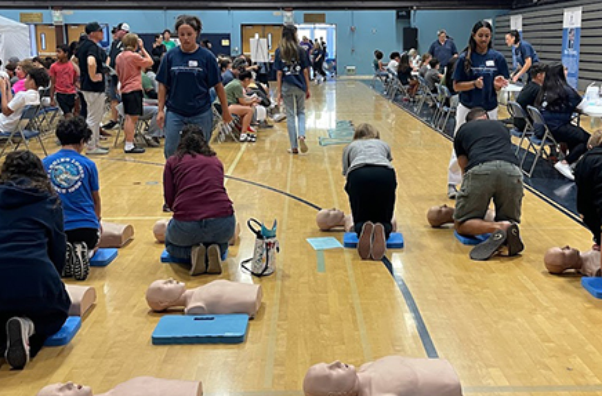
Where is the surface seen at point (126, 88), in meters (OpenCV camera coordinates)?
(-2.38, -1.49, 10.16)

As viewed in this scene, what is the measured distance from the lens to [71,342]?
4.07 m

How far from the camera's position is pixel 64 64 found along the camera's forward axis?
34.4ft

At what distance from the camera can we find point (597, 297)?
4.58 meters

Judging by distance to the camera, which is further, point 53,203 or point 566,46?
point 566,46

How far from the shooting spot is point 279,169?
9301mm

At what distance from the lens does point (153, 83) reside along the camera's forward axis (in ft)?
37.7

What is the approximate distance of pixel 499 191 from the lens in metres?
5.62

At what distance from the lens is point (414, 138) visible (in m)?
11.8

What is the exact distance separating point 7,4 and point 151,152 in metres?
17.1

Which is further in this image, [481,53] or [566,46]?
[566,46]

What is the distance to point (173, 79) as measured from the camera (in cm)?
652

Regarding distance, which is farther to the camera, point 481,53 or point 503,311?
point 481,53

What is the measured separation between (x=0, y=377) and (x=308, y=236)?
2.97 metres

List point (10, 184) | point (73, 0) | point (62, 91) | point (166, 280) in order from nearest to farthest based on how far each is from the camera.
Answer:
point (10, 184), point (166, 280), point (62, 91), point (73, 0)

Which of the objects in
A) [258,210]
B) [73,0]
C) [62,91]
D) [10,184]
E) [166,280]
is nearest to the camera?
[10,184]

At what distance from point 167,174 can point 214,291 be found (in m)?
1.13

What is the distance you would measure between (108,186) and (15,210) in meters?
4.67

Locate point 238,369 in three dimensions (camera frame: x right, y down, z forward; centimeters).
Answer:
(-31, 85, 370)

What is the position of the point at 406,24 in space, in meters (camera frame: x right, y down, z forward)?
(3.76, -6.19, 26.14)

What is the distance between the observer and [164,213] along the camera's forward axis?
707 centimetres

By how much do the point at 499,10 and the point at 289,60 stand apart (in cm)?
1860

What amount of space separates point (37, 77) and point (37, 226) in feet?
23.0
